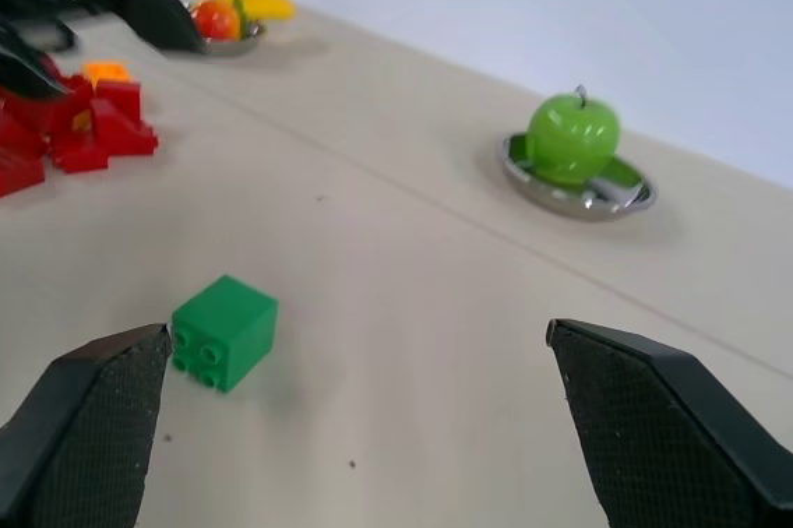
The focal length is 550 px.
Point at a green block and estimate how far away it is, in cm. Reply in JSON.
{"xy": [224, 333], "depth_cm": 23.0}
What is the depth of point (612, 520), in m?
0.081
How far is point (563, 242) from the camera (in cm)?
40.3
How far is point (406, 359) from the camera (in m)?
0.279
